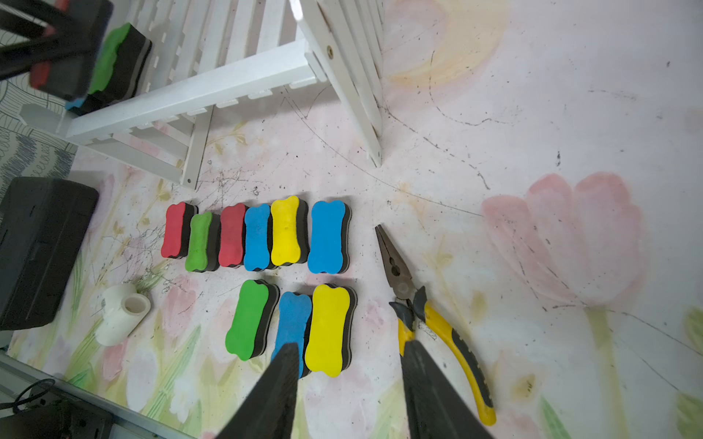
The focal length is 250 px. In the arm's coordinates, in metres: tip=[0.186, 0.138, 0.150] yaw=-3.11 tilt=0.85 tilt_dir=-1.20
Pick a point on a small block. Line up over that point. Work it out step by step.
Small block: at (179, 212)
Where the gripper would land: (402, 328)
Error right in the image ≈ -0.296 m
Error up in the image ≈ 0.126 m
Image right, in the arm's axes = (cos(yaw), sin(yaw)) = (cos(-3.11), sin(-3.11)) = (-1.000, -0.032)
Image up, in the arm's axes = (-sin(yaw), cos(yaw)) = (0.032, -1.000)
Move = error right × image right + error up × image up = -0.296 × (-1.000, -0.032) + 0.126 × (0.032, -1.000) = (0.300, -0.117) m
Target = tip + move = (0.186, 0.138) + (0.300, -0.117) = (0.486, 0.021) m
Length of the move = √(0.300² + (-0.117)²) = 0.322 m
Lined up before the move (within 0.02 m)? 0.322 ≥ 0.02, so no
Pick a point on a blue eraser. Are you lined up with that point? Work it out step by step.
Blue eraser: at (296, 304)
Where the gripper would land: (402, 328)
Error right in the image ≈ -0.102 m
Error up in the image ≈ 0.017 m
Image right, in the arm's axes = (cos(yaw), sin(yaw)) = (cos(-3.11), sin(-3.11)) = (-1.000, -0.032)
Image up, in the arm's axes = (-sin(yaw), cos(yaw)) = (0.032, -1.000)
Move = error right × image right + error up × image up = -0.102 × (-1.000, -0.032) + 0.017 × (0.032, -1.000) = (0.103, -0.014) m
Target = tip + move = (0.186, 0.138) + (0.103, -0.014) = (0.289, 0.124) m
Length of the move = √(0.103² + (-0.014)²) = 0.104 m
Lined up (within 0.02 m)? 0.104 ≥ 0.02, so no
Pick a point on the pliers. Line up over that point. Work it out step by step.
Pliers: at (411, 305)
Where the gripper would land: (402, 328)
Error right in the image ≈ 0.009 m
Error up in the image ≈ 0.017 m
Image right, in the arm's axes = (cos(yaw), sin(yaw)) = (cos(-3.11), sin(-3.11)) = (-1.000, -0.032)
Image up, in the arm's axes = (-sin(yaw), cos(yaw)) = (0.032, -1.000)
Move = error right × image right + error up × image up = 0.009 × (-1.000, -0.032) + 0.017 × (0.032, -1.000) = (-0.008, -0.017) m
Target = tip + move = (0.186, 0.138) + (-0.008, -0.017) = (0.178, 0.121) m
Length of the move = √((-0.008)² + (-0.017)²) = 0.019 m
Lined up before the move (within 0.02 m)? 0.019 < 0.02, so yes
